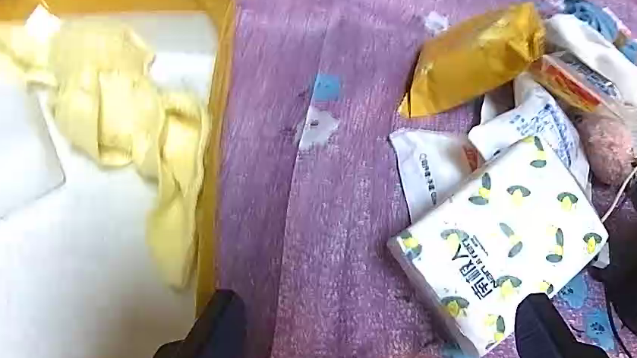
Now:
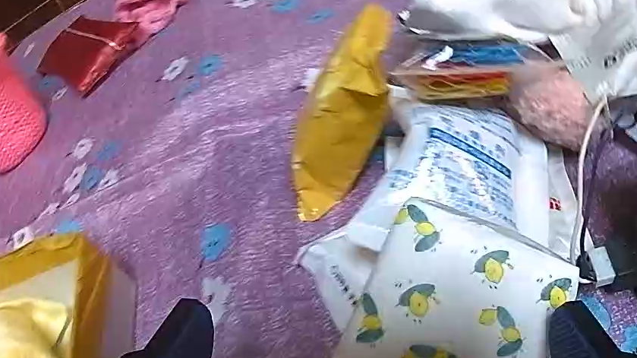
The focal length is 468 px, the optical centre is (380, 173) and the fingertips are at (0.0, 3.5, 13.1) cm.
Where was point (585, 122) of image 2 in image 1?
[626, 165]
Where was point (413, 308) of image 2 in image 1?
[513, 198]
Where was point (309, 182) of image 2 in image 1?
[423, 88]
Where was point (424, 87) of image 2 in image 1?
[548, 77]
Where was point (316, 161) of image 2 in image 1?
[441, 78]
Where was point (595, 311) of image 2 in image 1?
[577, 288]
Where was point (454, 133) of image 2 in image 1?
[557, 116]
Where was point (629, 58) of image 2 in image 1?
out of view
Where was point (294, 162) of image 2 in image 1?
[423, 67]
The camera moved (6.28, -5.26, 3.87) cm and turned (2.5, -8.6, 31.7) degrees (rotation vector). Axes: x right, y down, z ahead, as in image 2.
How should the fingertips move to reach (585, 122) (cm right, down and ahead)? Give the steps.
Match in image 1: (626, 165)
Lens distortion: too large to triangulate
Depth ≈ 16.7 cm
Right of the camera ≈ 7.9 cm
Down from the camera ≈ -2.0 cm
From the fingertips = (right, down, depth) - fingertips = (7.9, -2.0, 16.7) - (0.0, 3.5, 13.1) = (7.9, -5.5, 3.6) cm
Between the fingers? no
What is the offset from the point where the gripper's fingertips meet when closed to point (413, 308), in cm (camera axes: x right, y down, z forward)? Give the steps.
Match in image 1: (513, 198)
Lens distortion: small
Without the rotation = (513, 198) rotated by (-2.5, 8.6, -31.7) degrees = (588, 122)
Disparity in y = 122 - 308 = -186 px
Pixels from centre = 122 - 173 = -51 px
Depth = (focal length · move down - pixels from centre · move ahead) / disparity = (468 · (-5.26) - (-51) · 3.87) / (-186) = (-2461.68 - (-197.37)) / (-186) = -2264.31 / (-186) = 12.2 cm
Right of the camera = (x - centre x) · depth / focal length = (413 - 380) · 12.2 / 468 = 0.9 cm
Down from the camera = (y - centre y) · depth / focal length = (308 - 173) · 12.2 / 468 = 3.5 cm
From the fingertips = (right, down, depth) - fingertips = (0.9, 3.5, 12.2) - (0.0, 3.5, 13.1) = (0.9, 0.0, -0.9) cm
Between the fingers? yes
